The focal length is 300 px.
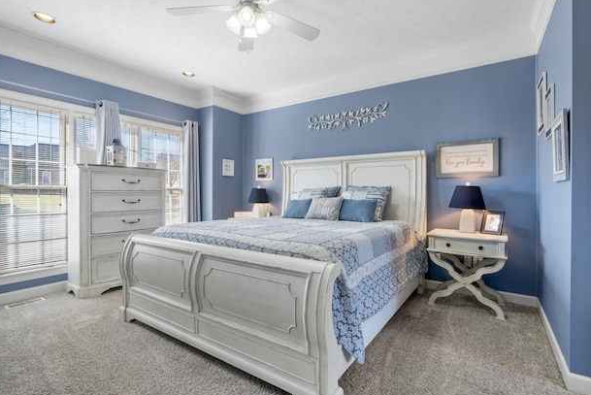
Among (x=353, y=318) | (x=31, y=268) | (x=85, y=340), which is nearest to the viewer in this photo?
(x=353, y=318)

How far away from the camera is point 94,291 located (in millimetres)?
3206

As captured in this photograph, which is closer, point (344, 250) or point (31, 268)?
point (344, 250)

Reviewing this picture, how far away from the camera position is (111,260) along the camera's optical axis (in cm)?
336

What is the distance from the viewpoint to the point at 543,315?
2.47 meters

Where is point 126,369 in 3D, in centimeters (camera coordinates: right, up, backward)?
(-106, -108, -187)

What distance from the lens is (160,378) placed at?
1.78 meters

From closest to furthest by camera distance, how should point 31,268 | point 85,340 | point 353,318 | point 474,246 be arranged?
point 353,318, point 85,340, point 474,246, point 31,268

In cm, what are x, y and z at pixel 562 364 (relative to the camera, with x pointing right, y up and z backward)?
(160, -100, -177)

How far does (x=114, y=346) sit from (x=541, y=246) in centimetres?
363

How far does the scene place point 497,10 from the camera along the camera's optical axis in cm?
257

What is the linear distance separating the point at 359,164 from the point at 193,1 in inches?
97.2

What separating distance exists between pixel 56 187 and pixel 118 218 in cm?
75

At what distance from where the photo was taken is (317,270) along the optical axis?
4.83 ft

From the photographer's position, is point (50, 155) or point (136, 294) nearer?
point (136, 294)

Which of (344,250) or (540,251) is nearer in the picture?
(344,250)

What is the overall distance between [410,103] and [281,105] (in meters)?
2.00

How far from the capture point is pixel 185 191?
4555mm

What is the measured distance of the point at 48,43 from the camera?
3.14 metres

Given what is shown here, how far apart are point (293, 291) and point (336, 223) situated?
148 centimetres

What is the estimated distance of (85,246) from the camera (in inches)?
125

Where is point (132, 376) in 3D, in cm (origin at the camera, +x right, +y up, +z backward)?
(-98, -108, -180)

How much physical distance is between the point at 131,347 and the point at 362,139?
10.9 feet
